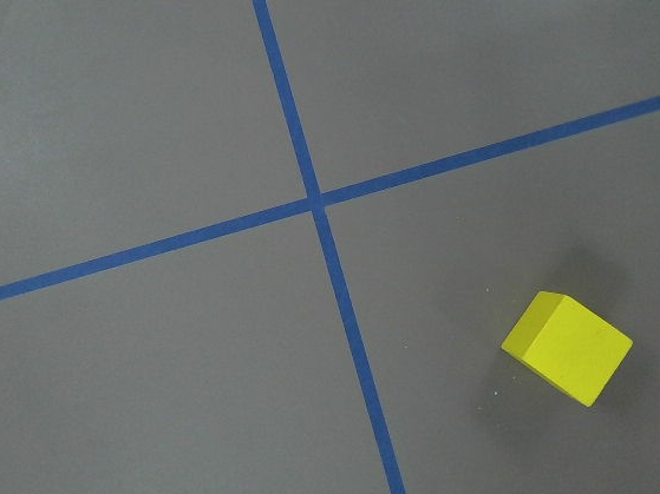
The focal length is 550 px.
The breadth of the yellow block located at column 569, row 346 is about 0.06 m.
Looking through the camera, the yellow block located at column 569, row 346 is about 0.33 m away.
